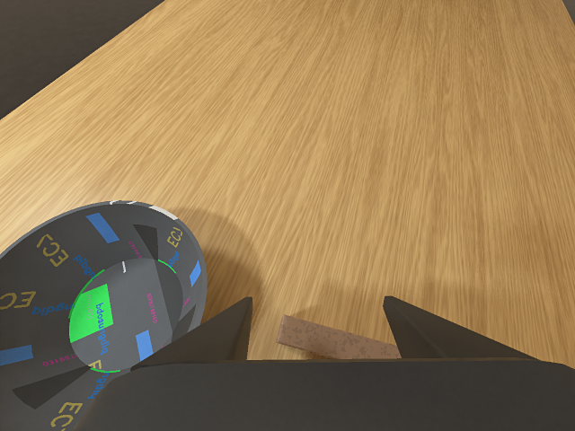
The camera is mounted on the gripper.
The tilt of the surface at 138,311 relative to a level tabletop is 0°.
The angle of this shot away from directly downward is 28°.
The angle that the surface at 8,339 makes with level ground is 59°.
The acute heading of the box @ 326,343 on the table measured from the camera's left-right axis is 14°.
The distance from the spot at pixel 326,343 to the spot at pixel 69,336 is 0.167 metres.
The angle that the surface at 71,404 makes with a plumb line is 31°.
